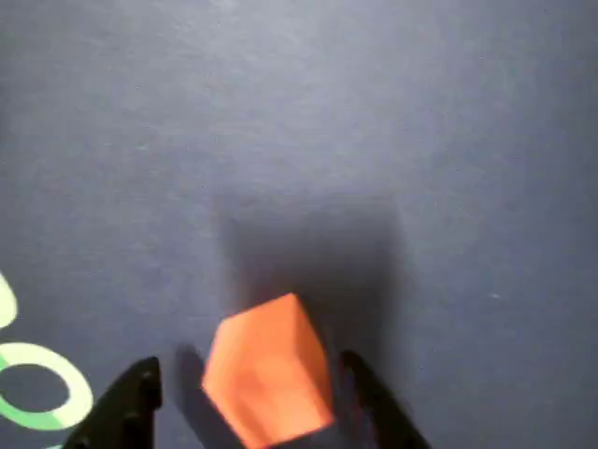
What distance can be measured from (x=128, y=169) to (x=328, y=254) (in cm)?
5.5

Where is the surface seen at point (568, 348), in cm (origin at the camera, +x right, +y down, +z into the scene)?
(8.7, 3.8, 10.3)

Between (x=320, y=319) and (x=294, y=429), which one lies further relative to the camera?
(x=320, y=319)

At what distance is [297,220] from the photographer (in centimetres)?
8.5

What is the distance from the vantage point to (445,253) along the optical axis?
0.292 ft

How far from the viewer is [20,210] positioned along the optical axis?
83 mm

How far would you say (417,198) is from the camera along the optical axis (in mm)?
83

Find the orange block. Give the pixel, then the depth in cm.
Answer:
(268, 371), 6.9 cm

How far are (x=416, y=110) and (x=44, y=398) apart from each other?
0.147 meters

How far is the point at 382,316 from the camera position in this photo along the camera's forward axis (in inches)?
3.82

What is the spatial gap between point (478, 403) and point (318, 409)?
2.86 inches

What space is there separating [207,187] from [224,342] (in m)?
0.040

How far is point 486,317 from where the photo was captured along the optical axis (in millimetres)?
98

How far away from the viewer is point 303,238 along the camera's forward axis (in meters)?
0.087

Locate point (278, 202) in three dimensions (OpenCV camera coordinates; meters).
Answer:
(-0.005, -0.007, 0.083)

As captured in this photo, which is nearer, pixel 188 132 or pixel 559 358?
pixel 188 132

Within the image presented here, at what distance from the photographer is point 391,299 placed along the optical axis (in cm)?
9.5
